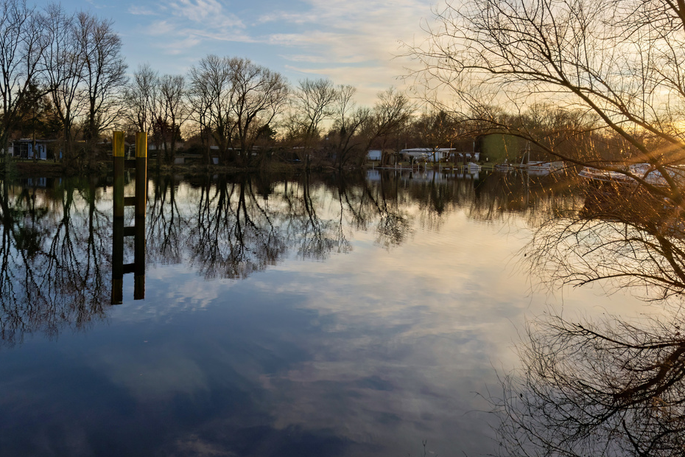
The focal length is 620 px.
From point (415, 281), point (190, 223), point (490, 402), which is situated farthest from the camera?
point (190, 223)

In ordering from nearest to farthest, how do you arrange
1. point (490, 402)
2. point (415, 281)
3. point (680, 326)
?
1. point (490, 402)
2. point (680, 326)
3. point (415, 281)

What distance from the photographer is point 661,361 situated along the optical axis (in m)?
8.36

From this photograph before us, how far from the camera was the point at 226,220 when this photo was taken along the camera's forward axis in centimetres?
2528

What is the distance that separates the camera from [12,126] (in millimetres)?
61954

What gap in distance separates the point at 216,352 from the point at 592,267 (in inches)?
287

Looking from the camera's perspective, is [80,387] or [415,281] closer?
[80,387]

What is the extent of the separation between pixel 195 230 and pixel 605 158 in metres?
16.0

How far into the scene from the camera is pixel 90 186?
44.5m

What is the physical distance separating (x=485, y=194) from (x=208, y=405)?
34416 mm

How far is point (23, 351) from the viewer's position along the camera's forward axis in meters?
9.74

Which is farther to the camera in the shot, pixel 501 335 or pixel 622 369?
pixel 501 335

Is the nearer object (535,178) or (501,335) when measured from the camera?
(501,335)

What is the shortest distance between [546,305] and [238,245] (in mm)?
10244

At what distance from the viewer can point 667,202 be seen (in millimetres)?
9301

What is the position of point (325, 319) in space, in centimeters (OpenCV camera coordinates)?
(-29, 158, 1119)

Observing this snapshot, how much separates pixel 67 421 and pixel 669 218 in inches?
338

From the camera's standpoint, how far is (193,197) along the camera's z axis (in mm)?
36399

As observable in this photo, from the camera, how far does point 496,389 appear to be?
26.3 feet

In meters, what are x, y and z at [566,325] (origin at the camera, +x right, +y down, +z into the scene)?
(3.73, 1.59, 10.36)

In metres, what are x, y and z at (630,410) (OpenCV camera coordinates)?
(3.20, 2.00, 6.99)

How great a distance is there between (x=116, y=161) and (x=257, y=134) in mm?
57388

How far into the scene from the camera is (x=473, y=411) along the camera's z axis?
7391 millimetres
